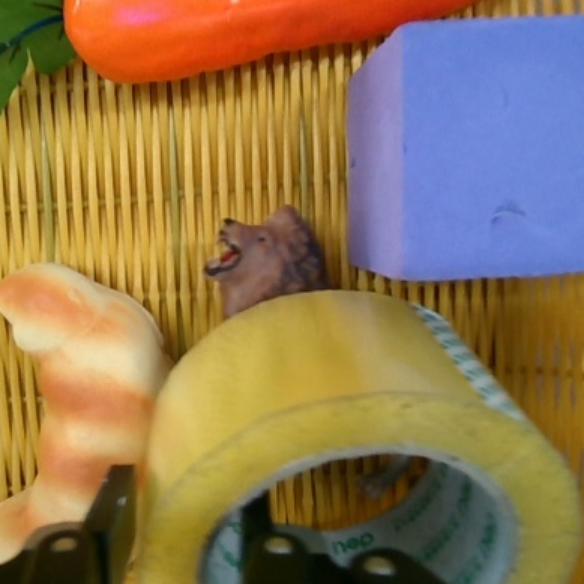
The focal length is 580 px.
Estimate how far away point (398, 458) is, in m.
0.20
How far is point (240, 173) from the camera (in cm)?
19.9
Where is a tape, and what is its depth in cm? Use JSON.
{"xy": [310, 379], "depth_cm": 13.3}
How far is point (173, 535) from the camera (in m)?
0.13
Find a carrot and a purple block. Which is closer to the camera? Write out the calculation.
Carrot: pixel (167, 3), depth ≈ 16.3 cm
Purple block: pixel (494, 126), depth ≈ 13.9 cm
Depths: 13.9 < 16.3
Closer to the camera: purple block
